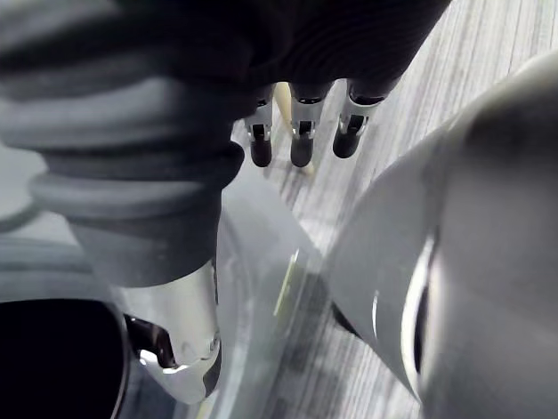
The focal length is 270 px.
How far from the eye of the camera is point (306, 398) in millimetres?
467

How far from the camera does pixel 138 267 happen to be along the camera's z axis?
0.059 meters

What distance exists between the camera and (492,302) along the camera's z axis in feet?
0.295

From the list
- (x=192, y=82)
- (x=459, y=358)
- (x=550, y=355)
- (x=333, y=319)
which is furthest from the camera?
(x=333, y=319)

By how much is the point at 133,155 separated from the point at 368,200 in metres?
0.115

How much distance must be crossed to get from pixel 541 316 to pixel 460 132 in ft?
0.250

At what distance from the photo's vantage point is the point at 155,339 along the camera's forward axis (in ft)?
0.219

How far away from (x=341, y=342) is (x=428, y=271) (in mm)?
427

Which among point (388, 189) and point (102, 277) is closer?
point (102, 277)

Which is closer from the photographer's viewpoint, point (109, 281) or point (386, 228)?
point (109, 281)

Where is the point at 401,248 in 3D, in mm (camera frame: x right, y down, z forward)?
(62, 20, 137)

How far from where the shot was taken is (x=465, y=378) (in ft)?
0.309

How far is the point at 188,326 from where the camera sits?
0.068 m

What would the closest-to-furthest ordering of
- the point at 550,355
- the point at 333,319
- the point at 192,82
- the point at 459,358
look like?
the point at 192,82 → the point at 550,355 → the point at 459,358 → the point at 333,319

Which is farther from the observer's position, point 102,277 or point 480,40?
point 480,40

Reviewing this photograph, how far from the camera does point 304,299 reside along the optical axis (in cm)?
53.0

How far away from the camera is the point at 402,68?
0.303 ft

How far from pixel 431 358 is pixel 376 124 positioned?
1.970ft

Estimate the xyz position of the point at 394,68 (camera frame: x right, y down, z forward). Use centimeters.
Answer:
(3.7, -4.4, 8.8)

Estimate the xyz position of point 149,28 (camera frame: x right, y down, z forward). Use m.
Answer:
(-0.019, -0.027, 0.040)

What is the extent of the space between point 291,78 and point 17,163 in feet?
0.364

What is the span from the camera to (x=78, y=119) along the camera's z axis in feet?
0.152

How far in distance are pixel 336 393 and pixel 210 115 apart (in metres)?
0.540
